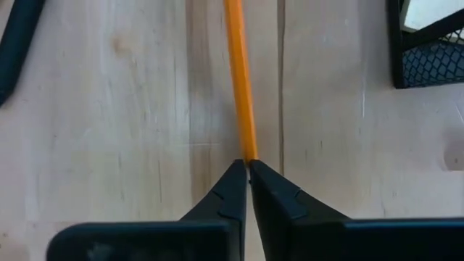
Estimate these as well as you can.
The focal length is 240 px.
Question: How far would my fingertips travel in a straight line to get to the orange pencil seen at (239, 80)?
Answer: Roughly 1.6 inches

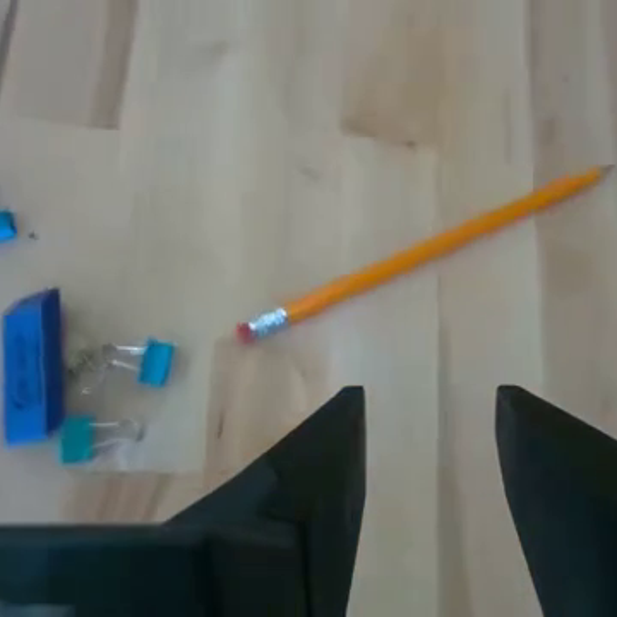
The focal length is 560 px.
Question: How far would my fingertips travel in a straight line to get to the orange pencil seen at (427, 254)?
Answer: Roughly 5.1 inches

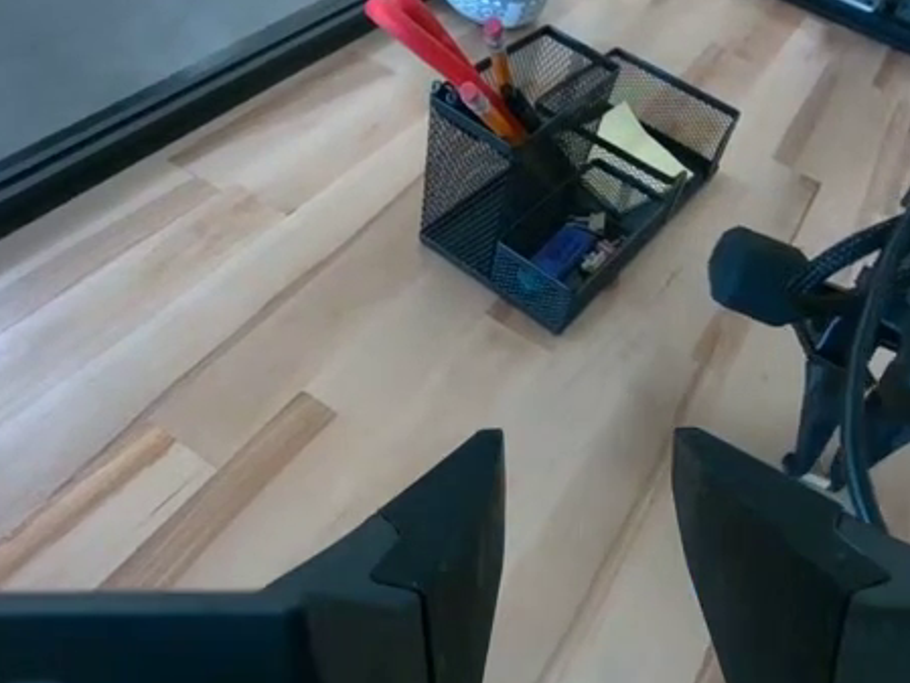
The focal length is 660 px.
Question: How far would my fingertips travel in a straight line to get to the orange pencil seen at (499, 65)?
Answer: Roughly 10.6 inches

